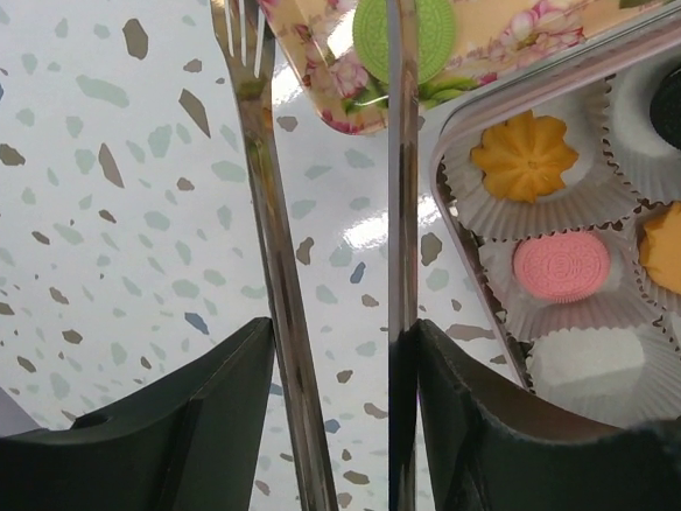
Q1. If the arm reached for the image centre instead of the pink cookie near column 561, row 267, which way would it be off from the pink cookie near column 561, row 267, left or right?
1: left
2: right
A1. 1

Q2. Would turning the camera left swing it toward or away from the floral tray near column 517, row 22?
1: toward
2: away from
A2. 2

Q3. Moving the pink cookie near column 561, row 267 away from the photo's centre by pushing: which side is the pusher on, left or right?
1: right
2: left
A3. 2

